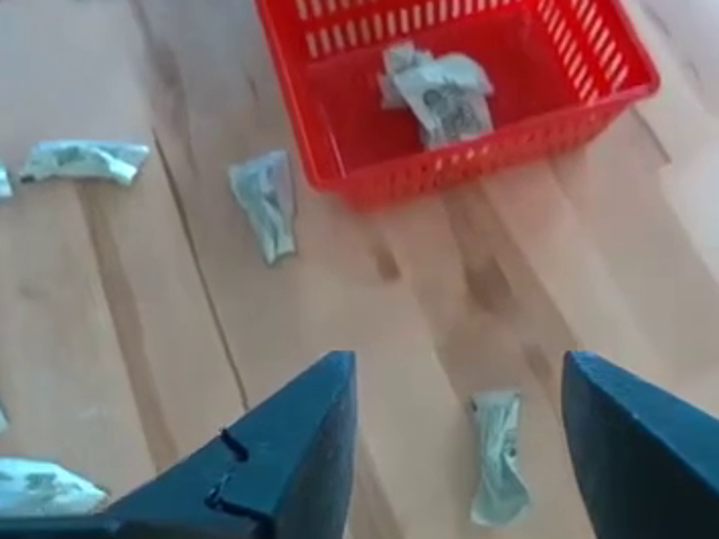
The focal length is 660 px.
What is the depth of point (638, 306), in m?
0.299
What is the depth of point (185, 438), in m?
0.285
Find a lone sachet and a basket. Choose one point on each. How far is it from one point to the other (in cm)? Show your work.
Lone sachet: at (499, 458), depth ≈ 27.4 cm
Basket: at (456, 35), depth ≈ 34.6 cm
Gap in the image plane ≈ 20.2 cm
Depth gap = 34.6 − 27.4 = 7.2 cm
Total distance = √(gap in the image plane² + depth gap²) = √(20.2² + 7.2²) = 21.4 cm
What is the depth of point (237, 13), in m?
0.358
